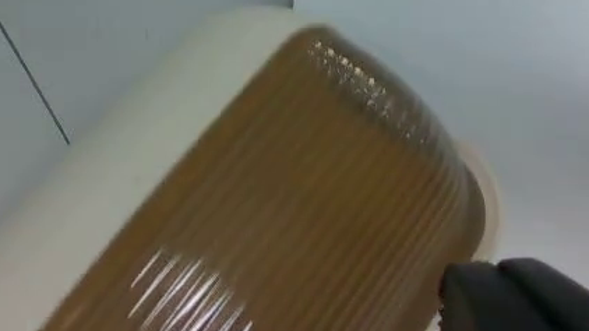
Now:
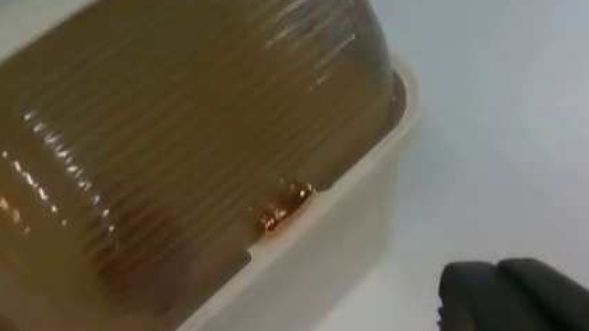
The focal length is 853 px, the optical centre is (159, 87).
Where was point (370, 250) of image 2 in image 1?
out of view
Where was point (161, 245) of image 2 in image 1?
out of view
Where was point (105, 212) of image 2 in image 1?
out of view
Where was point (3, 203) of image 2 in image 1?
out of view
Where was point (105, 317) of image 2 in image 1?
out of view
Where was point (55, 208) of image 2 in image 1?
out of view
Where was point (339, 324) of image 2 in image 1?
out of view
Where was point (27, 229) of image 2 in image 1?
out of view
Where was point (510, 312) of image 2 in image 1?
on the gripper
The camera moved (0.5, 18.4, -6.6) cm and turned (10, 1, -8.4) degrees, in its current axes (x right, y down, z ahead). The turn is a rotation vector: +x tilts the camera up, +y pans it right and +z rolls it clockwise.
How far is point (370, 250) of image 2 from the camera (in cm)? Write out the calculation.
Match in image 1: out of view, so can't triangulate
Depth by eye ≈ 61.2 cm
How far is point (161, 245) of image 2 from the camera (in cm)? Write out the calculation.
Match in image 1: out of view, so can't triangulate
Depth by eye ≈ 45.0 cm
